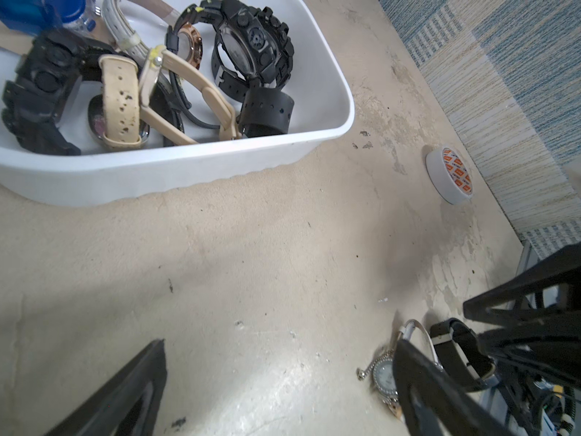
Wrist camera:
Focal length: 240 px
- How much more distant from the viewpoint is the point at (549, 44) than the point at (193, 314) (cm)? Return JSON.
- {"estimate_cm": 29.5}
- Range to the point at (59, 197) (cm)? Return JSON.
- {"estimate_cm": 10.6}
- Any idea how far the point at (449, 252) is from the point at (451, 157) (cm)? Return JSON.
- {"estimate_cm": 15.6}
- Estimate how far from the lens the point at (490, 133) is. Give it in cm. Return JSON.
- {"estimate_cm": 53.0}
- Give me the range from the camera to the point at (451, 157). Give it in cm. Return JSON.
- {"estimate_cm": 40.3}
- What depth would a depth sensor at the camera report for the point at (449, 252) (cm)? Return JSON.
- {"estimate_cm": 34.0}
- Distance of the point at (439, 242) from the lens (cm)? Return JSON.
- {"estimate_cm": 33.4}
